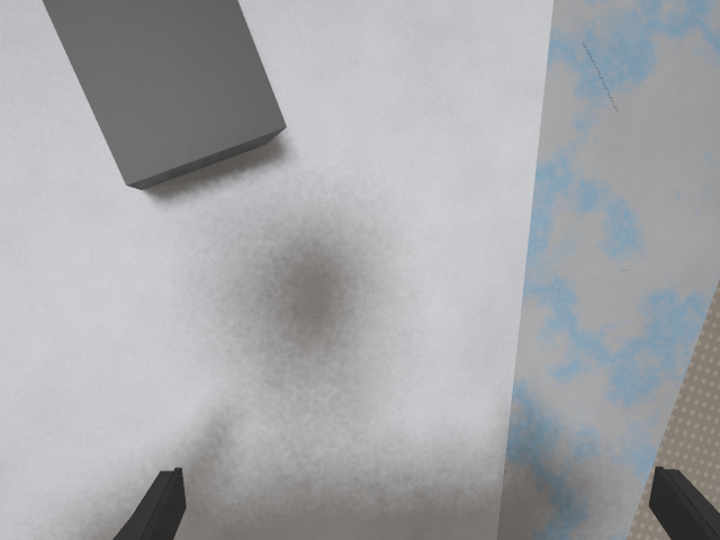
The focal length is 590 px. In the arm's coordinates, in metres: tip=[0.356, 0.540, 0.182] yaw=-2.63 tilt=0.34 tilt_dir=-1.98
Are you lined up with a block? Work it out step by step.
Block: at (169, 82)
Where the gripper would land: (319, 364)
Offset right in the image ≈ -0.041 m
Offset up in the image ≈ 0.076 m
Image right, in the arm's axes = (cos(yaw), sin(yaw)) = (cos(-2.63), sin(-2.63)) = (-0.872, -0.490)
Image up, in the arm's axes = (-sin(yaw), cos(yaw)) = (0.490, -0.872)
Move = offset right * image right + offset up * image up = -0.041 * (-0.872, -0.490) + 0.076 * (0.490, -0.872) = (0.073, -0.046) m
New position = tip + move = (0.356, 0.540) + (0.073, -0.046) = (0.429, 0.494) m
Distance to move = sqrt(0.073^2 + (-0.046)^2) = 0.086 m
Lined up (within 0.02 m)? 0.086 >= 0.02, so no
